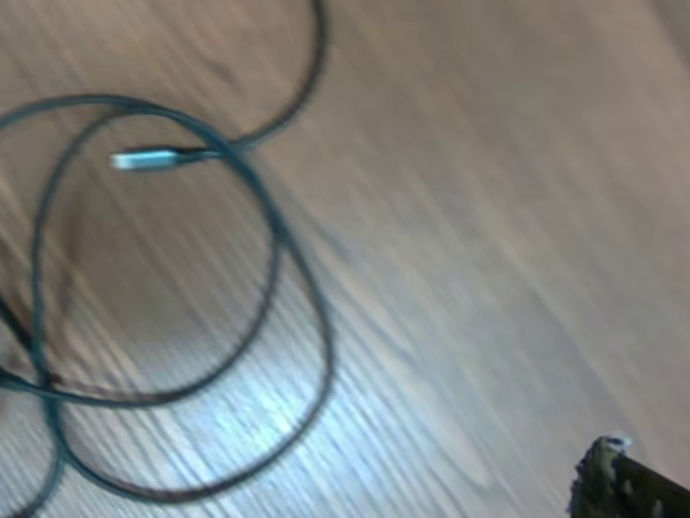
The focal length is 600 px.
lens-to-surface at 69,23 distance	28.9 cm
depth of the surface at 522,65	36.2 cm
measured depth of the surface at 674,13	39.1 cm
distance from camera to the surface at 611,415	36.7 cm
camera range to the surface at 78,254	28.5 cm
